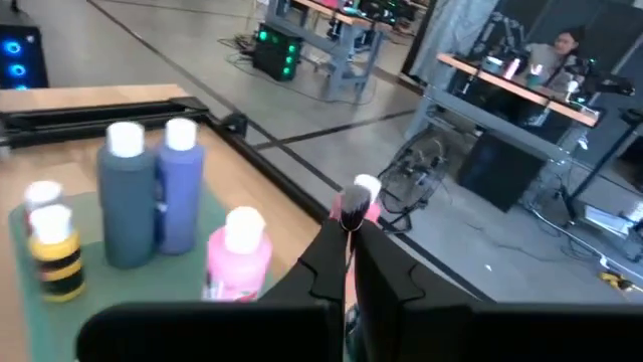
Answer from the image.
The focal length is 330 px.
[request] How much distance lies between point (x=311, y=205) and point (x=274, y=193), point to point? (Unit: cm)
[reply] Around 7.0 cm, point to point.
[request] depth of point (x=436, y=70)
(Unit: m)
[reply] Its depth is about 2.999 m.
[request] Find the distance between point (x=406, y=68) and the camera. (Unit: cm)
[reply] The camera is 512.5 cm from point (x=406, y=68).
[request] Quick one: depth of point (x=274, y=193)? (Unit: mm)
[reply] About 547 mm.
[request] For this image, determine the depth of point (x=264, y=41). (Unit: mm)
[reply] That's 3455 mm.
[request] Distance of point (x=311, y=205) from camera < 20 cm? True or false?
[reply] False
